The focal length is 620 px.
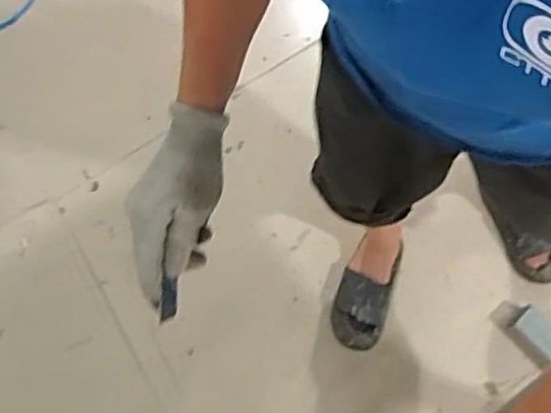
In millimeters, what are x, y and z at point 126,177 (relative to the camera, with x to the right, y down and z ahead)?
(-333, -68, 1388)

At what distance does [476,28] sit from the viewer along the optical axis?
0.937ft

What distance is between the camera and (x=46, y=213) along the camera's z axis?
1.348 m

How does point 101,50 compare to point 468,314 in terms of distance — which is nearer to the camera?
point 468,314

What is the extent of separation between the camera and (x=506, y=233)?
4.132 feet

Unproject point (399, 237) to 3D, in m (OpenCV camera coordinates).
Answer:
(0.245, 0.056, 1.255)

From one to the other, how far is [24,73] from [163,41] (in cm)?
33.5

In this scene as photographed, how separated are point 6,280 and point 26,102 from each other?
1.339 feet

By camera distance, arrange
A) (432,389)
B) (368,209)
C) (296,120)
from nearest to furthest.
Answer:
1. (368,209)
2. (432,389)
3. (296,120)

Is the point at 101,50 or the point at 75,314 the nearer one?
the point at 75,314

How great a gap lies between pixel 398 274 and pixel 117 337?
56.8cm

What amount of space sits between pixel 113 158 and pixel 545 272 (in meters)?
0.930

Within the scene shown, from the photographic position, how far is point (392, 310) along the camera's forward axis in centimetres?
124.8

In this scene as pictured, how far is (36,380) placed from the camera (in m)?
1.253

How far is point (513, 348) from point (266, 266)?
48.8cm

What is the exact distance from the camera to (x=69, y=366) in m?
1.262

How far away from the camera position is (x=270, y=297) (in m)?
1.273

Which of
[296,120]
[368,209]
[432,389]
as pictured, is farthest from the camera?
[296,120]

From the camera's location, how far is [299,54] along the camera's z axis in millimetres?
1360

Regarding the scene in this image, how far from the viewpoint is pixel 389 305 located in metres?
1.246

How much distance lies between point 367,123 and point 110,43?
0.945 m

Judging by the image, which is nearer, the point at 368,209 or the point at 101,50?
the point at 368,209

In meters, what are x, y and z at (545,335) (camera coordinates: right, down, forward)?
(0.498, 0.230, 1.205)
